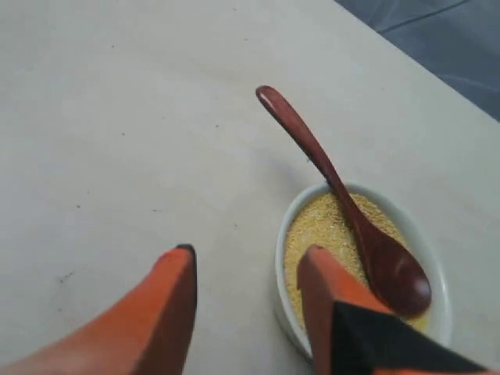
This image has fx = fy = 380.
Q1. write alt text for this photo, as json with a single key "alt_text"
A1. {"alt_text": "a dark reddish-brown spoon resting in a pale bowl with a yellowish inside, on a light surface, with blurry gripper fingers in front"}

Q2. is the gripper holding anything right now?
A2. doesn't look like it, its fingers are open

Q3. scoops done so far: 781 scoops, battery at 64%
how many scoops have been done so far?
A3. 781 scoops

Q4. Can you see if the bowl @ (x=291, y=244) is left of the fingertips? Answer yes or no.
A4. No

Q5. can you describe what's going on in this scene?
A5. a robot gripper's dark, blurry fingers are in the foreground over a light, slightly speckled surface. to the right there's a pale-rimmed bowl with something yellowish and grainy inside, and a dark reddish-brown spoon lies across it with its handle sticking out past the rim. a greyish area shows beyond the surface at the top right.

